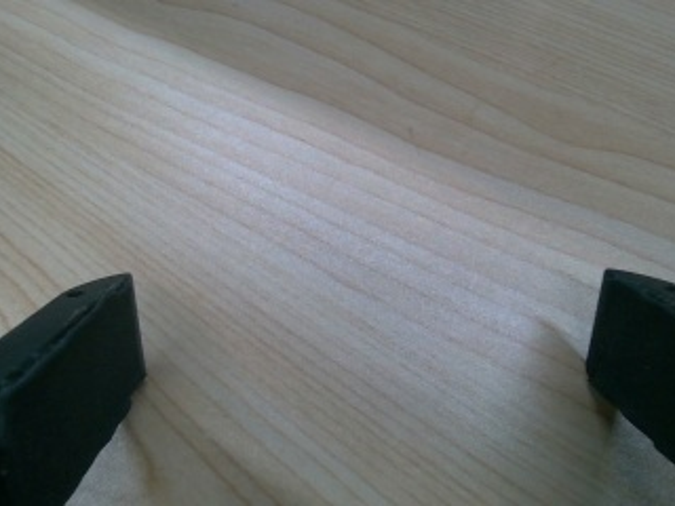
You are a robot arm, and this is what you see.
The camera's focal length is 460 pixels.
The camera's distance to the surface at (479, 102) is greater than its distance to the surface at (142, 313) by 3.1 cm.
